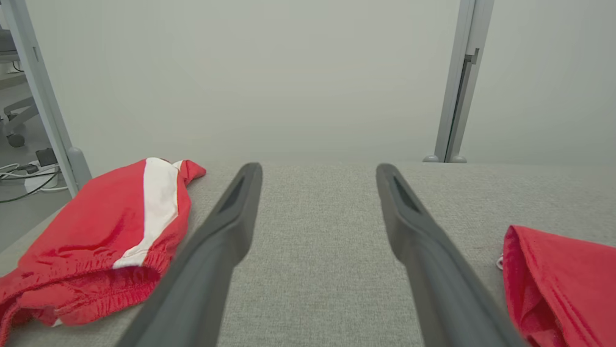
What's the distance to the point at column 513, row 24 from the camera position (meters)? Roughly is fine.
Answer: It's 0.58 m away.
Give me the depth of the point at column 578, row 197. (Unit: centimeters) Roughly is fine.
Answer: About 34 cm.
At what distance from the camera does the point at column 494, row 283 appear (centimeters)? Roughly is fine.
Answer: Roughly 24 cm from the viewpoint.
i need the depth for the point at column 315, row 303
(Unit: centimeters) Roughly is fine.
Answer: The point at column 315, row 303 sits about 24 cm away.
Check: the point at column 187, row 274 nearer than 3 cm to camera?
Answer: nope
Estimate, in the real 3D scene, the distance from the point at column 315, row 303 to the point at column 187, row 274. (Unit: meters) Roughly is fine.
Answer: The distance is about 0.19 m.
